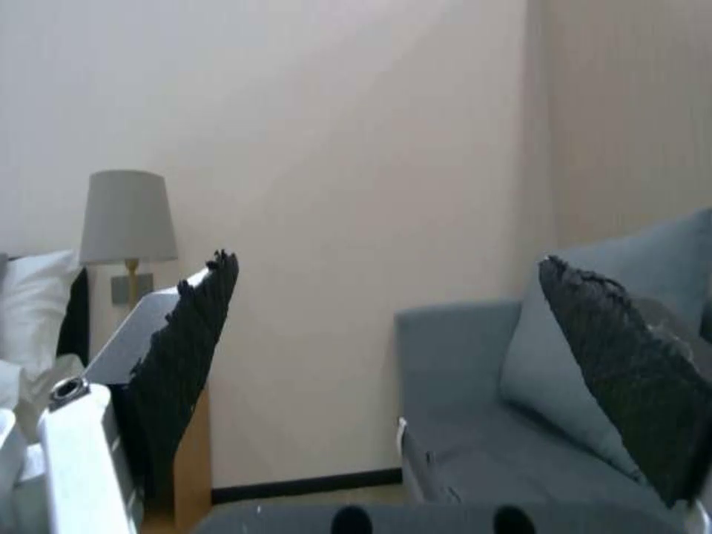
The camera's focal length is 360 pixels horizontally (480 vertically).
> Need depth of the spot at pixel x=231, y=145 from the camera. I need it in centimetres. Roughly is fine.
158
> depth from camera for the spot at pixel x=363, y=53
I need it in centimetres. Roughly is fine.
160
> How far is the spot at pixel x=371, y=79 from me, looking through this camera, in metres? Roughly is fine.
1.61
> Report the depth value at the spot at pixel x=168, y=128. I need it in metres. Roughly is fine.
1.56
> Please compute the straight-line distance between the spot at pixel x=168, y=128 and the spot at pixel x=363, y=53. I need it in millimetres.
887
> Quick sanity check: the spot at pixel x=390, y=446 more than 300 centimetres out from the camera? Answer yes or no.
no
